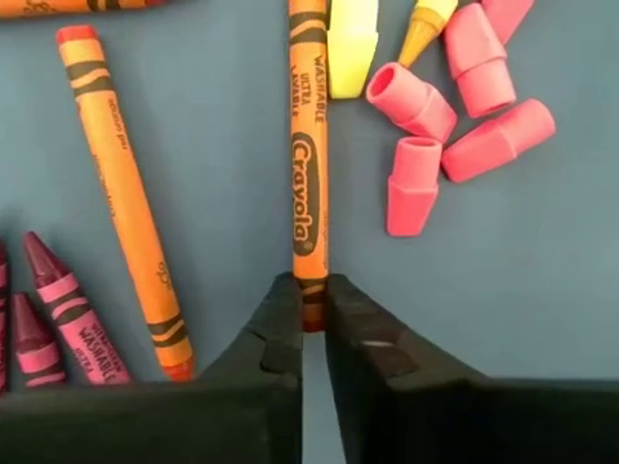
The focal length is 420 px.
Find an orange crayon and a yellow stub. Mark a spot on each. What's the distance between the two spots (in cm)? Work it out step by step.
Orange crayon: pixel (81, 49), depth: about 8.7 cm
Yellow stub: pixel (351, 34), depth: about 9.0 cm
Gap across the image: about 5.7 cm
Depth gap = 9.0 - 8.7 = 0.3 cm
Total distance = sqrt(gap across the image^2 + depth gap^2) = sqrt(5.7^2 + 0.3^2) = 5.7 cm
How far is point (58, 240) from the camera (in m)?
0.10
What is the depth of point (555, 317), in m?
0.12
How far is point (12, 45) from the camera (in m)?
0.09
